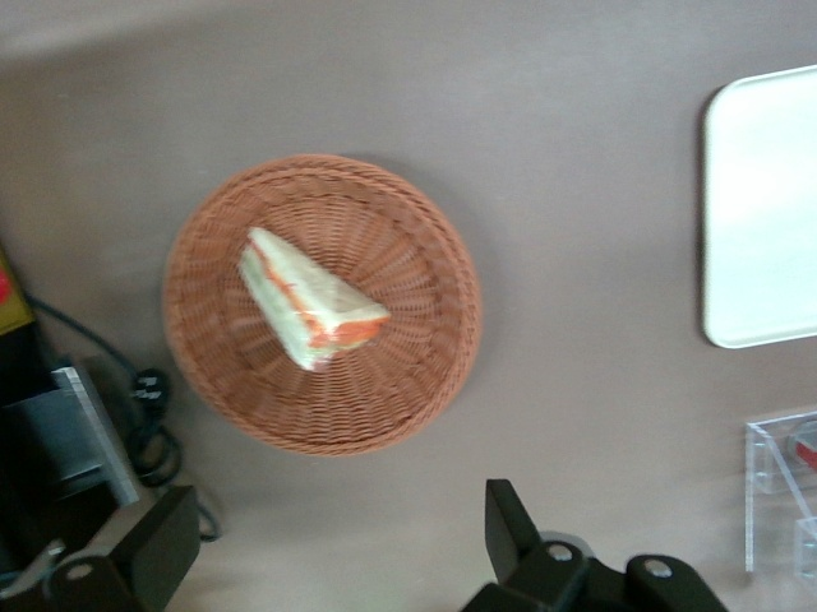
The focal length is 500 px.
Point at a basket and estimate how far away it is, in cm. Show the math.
Position in the image: (352, 216)
Edge pixels: (211, 195), (433, 416)
Apparent size = √((433 - 211)² + (416 - 195)²) = 313 px
Physical size ≈ 28.7 cm
Distance from the camera = focal length · physical size / apparent size = 500 · 28.7 / 313 = 45.8 cm
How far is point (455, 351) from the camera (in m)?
0.475
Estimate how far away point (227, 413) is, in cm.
47.3
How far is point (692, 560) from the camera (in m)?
0.599
